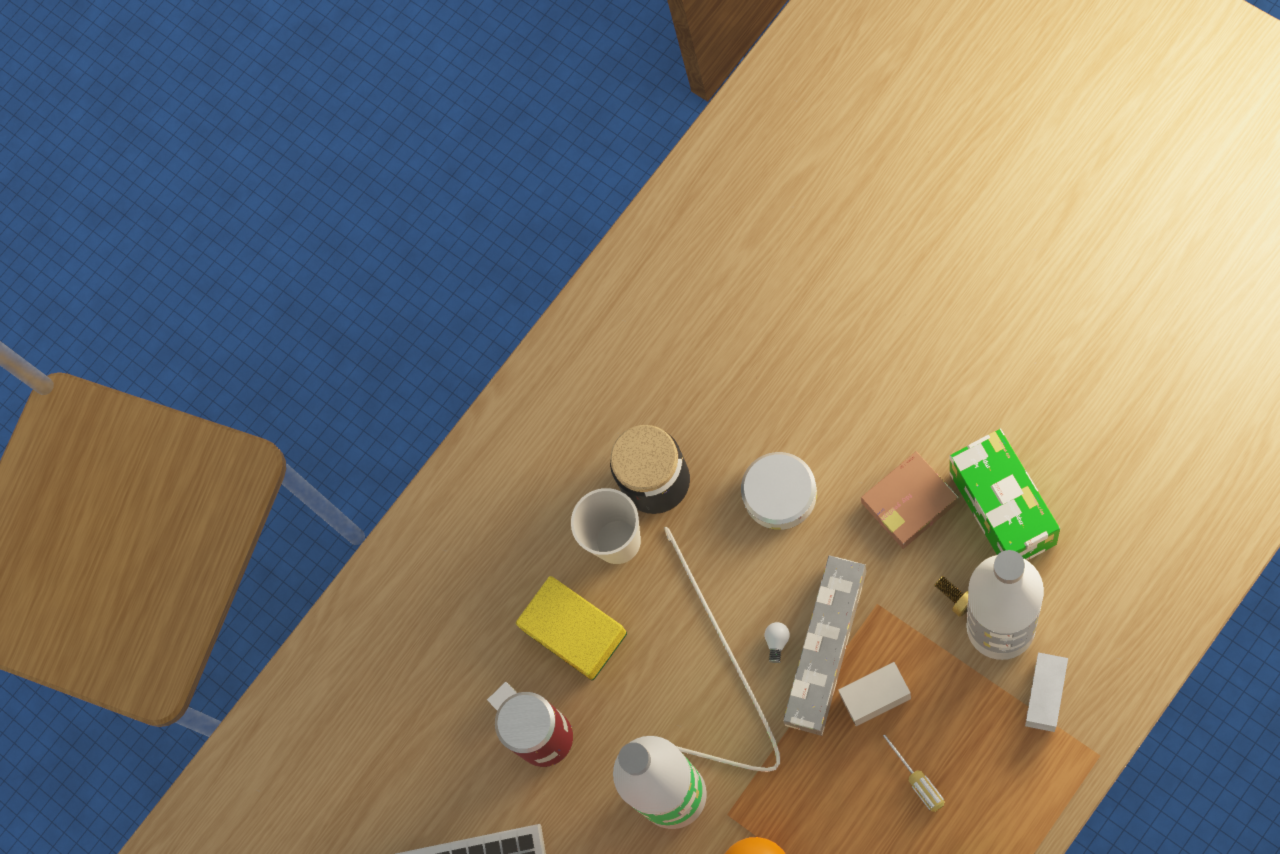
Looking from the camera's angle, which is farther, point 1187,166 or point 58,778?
point 58,778

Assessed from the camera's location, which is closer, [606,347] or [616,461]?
[616,461]

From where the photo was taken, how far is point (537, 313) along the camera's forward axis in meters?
3.46

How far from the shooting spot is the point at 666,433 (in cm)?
227.2

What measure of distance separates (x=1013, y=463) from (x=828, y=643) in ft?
0.93

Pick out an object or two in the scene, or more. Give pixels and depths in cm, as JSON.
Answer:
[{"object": "bottle", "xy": [1004, 605], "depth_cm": 204.5}, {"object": "block", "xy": [875, 694], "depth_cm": 221.6}]

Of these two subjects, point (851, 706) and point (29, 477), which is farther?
point (29, 477)

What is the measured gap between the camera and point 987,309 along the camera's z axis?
236.9 centimetres

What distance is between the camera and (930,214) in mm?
2413

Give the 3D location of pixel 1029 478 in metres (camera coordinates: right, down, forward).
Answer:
(0.427, 0.056, 2.225)

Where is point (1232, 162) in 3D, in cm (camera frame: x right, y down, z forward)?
(69.4, -31.0, 237.8)

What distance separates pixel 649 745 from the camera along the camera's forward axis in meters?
2.06

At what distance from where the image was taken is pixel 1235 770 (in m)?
3.08

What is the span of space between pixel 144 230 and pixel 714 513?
165.5 cm

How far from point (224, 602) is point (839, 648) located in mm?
1050

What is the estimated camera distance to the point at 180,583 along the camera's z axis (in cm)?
291.5

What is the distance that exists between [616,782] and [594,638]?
243 millimetres

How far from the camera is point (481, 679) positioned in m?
2.33
